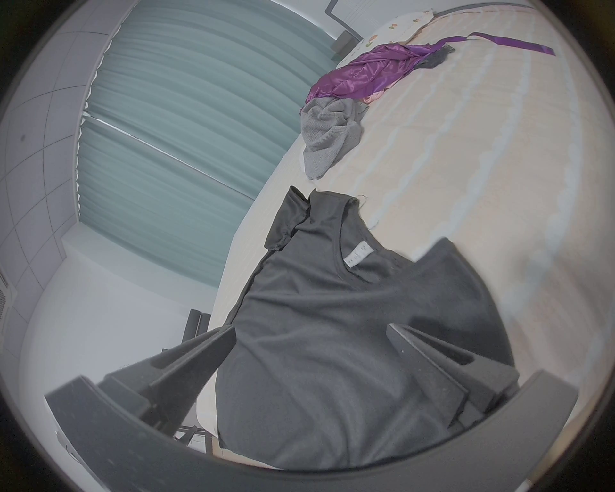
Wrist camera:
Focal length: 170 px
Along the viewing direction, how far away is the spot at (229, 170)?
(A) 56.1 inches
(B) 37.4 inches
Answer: A
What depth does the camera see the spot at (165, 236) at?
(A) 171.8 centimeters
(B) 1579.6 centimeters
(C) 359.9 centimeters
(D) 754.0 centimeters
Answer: A
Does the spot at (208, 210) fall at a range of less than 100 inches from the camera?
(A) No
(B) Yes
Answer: B
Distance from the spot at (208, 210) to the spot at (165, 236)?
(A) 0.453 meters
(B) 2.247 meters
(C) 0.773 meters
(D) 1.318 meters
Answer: C
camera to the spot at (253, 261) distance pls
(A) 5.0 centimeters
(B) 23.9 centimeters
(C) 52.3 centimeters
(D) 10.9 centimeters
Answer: C
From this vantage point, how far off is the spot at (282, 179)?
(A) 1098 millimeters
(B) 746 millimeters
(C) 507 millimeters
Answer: B
